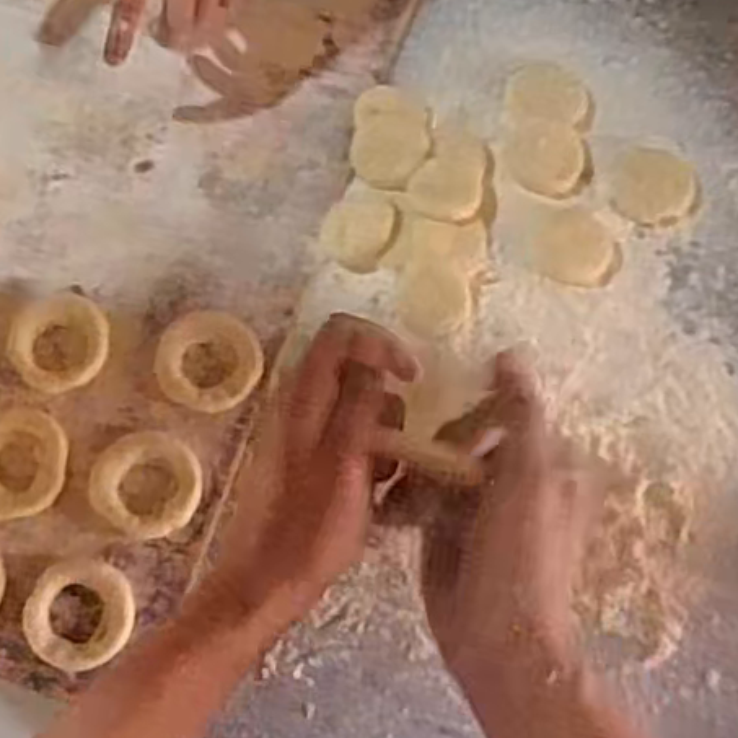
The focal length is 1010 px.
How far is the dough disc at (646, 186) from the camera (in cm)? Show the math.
Edges: (608, 186), (699, 186)
Real span ≈ 6.3 cm
Apparent span = 699 - 608 = 91 px
Depth = focal length × real span / apparent span = 1010 × 6.3 / 91 = 69.9 cm
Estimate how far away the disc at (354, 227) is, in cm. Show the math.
Edges: (377, 193), (338, 265)
Real span ≈ 5.4 cm
Apparent span = √((377 - 338)² + (265 - 193)²) = 82 px
Depth = focal length × real span / apparent span = 1010 × 5.4 / 82 = 66.5 cm
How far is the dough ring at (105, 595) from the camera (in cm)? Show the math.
Edges: (79, 558), (79, 675)
Real span ≈ 7.1 cm
Apparent span = 675 - 558 = 117 px
Depth = focal length × real span / apparent span = 1010 × 7.1 / 117 = 61.3 cm
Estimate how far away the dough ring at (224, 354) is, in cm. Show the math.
Edges: (152, 363), (265, 363)
Real span ≈ 7.3 cm
Apparent span = 265 - 152 = 113 px
Depth = focal length × real span / apparent span = 1010 × 7.3 / 113 = 65.2 cm
